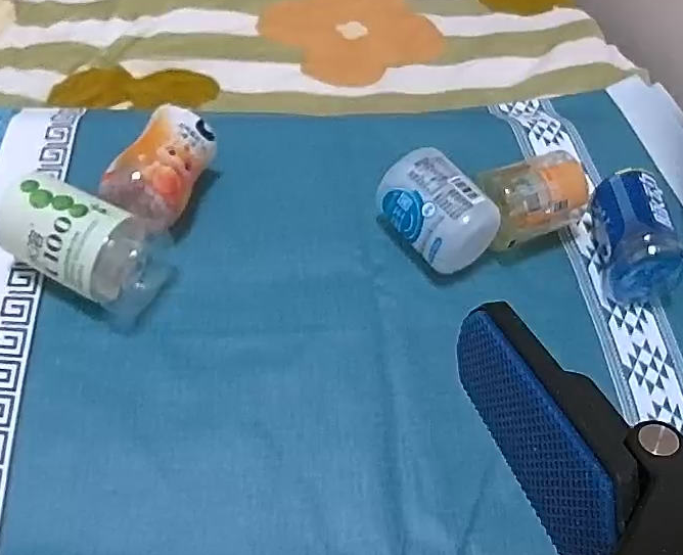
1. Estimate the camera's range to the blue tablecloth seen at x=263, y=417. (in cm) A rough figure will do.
Close to 37 centimetres.
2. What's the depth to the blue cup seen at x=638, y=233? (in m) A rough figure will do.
0.43 metres, roughly.
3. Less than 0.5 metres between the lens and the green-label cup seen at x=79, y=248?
yes
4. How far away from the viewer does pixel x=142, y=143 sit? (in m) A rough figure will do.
Approximately 0.41 metres.
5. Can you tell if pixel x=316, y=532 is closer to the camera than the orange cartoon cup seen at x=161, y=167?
yes
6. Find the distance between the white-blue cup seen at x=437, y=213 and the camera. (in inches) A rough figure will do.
Looks like 16 inches.
